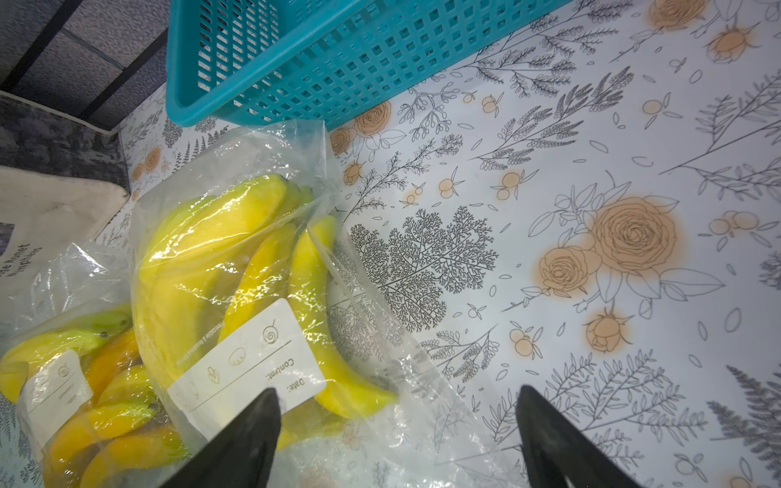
end effector lateral offset to the banana at x=351, y=397 = Left by 3 centimeters.
end effector lateral offset to the bag at x=248, y=270 = Left by 10 centimeters.
the banana at x=351, y=397 depth (from camera) = 18 centimeters.
